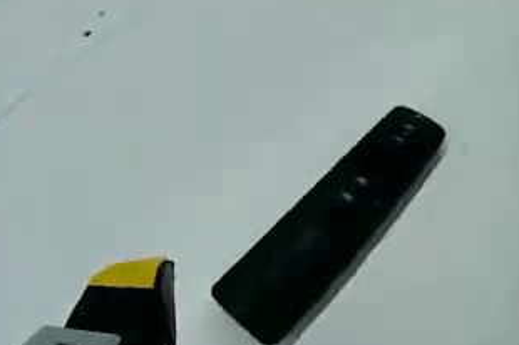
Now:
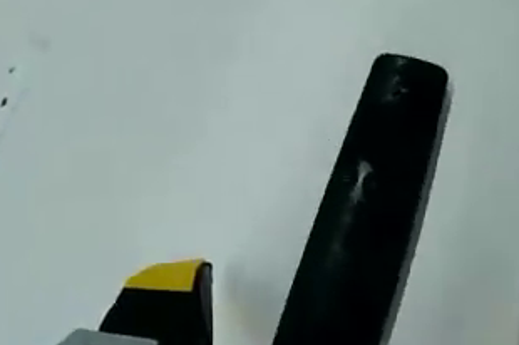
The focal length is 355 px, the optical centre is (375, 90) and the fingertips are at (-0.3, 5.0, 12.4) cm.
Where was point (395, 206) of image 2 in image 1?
[370, 207]
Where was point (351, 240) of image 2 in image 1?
[328, 225]
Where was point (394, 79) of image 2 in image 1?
[401, 126]
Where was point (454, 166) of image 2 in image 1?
[430, 202]
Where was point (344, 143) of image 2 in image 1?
[343, 158]
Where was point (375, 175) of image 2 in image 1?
[366, 187]
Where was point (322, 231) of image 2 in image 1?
[297, 218]
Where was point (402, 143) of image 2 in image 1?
[390, 171]
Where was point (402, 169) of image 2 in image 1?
[384, 189]
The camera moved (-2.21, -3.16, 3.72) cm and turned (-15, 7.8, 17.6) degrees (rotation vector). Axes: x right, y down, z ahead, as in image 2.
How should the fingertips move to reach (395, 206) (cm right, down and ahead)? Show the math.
In image 1: (370, 207)
Lens distortion: small
With the camera's turn undone = (370, 207) rotated by (15, -7.8, -17.6) degrees = (344, 115)
Disparity in y = 115 - 206 = -91 px
Pixels from centre = 115 - 90 = 25 px
Depth = (focal length * move down - pixels from centre * move ahead) / disparity = (355 * (-3.16) - 25 * 3.72) / (-91) = (-1121.8 - 93) / (-91) = -1214.8 / (-91) = 13.3 cm
Right of the camera ≈ 0.8 cm
Down from the camera ≈ 4.5 cm
From the fingertips = (right, down, depth) - fingertips = (0.8, 4.5, 13.3) - (-0.3, 5.0, 12.4) = (1.1, -0.5, 0.9) cm
If I closed now, would that point be between the fingertips? maybe
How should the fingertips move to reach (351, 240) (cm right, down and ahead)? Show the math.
In image 1: (328, 225)
Lens distortion: small
With the camera's turn undone = (328, 225) rotated by (15, -7.8, -17.6) degrees = (311, 144)
Disparity in y = 144 - 240 = -96 px
Pixels from centre = 144 - 90 = 54 px
Depth = (focal length * move down - pixels from centre * move ahead) / disparity = (355 * (-3.16) - 54 * 3.72) / (-96) = (-1121.8 - 200.88) / (-96) = -1322.68 / (-96) = 13.8 cm
Right of the camera ≈ -1.0 cm
Down from the camera ≈ 6.2 cm
From the fingertips = (right, down, depth) - fingertips = (-1.0, 6.2, 13.8) - (-0.3, 5.0, 12.4) = (-0.7, 1.2, 1.4) cm
If I closed now, would that point be between the fingertips? maybe
